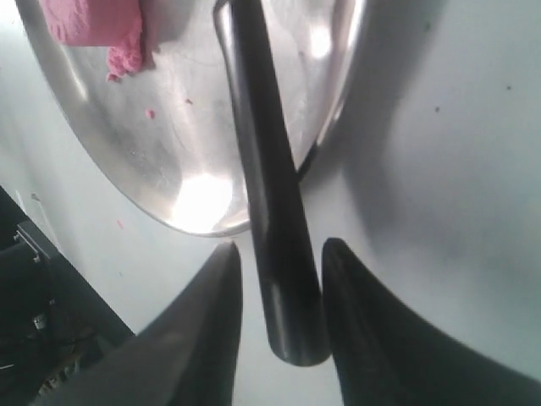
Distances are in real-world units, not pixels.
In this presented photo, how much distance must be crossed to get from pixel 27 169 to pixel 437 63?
18.95 inches

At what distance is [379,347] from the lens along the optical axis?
0.239ft

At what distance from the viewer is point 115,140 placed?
250 millimetres

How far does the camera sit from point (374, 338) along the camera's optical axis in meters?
0.07

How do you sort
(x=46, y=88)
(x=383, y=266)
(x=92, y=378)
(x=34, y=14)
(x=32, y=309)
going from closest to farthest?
1. (x=92, y=378)
2. (x=383, y=266)
3. (x=34, y=14)
4. (x=46, y=88)
5. (x=32, y=309)

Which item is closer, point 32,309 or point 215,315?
point 215,315

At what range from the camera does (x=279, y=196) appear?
0.361 feet

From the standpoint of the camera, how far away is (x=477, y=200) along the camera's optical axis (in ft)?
0.36

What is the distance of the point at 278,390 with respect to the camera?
0.746 ft

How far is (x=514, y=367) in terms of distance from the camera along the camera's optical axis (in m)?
0.12

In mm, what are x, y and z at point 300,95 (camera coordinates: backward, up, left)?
(-139, 36, -10)

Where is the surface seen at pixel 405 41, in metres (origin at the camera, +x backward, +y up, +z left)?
(-0.109, 0.042, -0.035)

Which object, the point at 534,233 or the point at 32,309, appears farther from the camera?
the point at 32,309

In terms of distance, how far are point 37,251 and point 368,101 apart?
1.633 ft

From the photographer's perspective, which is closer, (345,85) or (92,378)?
(92,378)

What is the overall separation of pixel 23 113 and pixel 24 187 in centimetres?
14.4

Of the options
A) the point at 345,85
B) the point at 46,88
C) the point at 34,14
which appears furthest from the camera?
the point at 46,88

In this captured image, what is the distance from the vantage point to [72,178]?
0.36 metres

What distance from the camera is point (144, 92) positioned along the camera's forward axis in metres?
0.21

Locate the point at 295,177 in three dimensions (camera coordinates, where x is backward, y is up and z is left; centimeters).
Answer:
(-11.3, 0.7, -0.7)

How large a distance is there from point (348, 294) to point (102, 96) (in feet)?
0.70

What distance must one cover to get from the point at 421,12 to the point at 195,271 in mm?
84

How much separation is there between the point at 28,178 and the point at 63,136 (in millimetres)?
180
